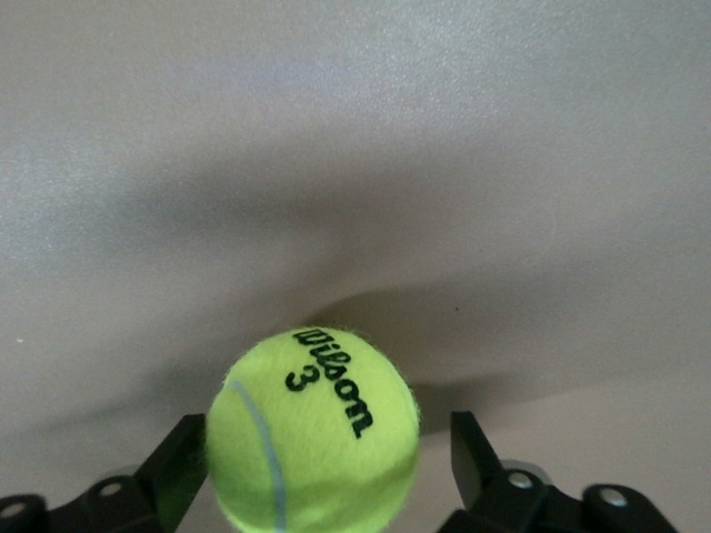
**Question:** So which is further, the tennis ball @ (312, 426) or the spot at pixel (84, 137)?
**Answer:** The spot at pixel (84, 137).

**Question:** From this vantage point, how far off is the spot at pixel (76, 17), in centimeters?
**Answer:** About 12.7 centimetres.

**Question:** depth of the spot at pixel (31, 281)
Give it in centimeters.
**Answer:** About 15.4 centimetres.

**Question:** Depth reading at the spot at pixel (213, 88), in centimeters?
**Answer:** About 13.2 centimetres.

**Question:** Is the spot at pixel (482, 79) less than 9 centimetres out from the lens? Yes or no?
**Answer:** No.

**Question:** how far away is the spot at pixel (426, 163) from the camera in this shot
Give it in centimeters.
**Answer:** About 13.7 centimetres.

**Question:** What's the range from the camera to the spot at pixel (182, 141), in centimeters?
**Answer:** About 13.8 centimetres.

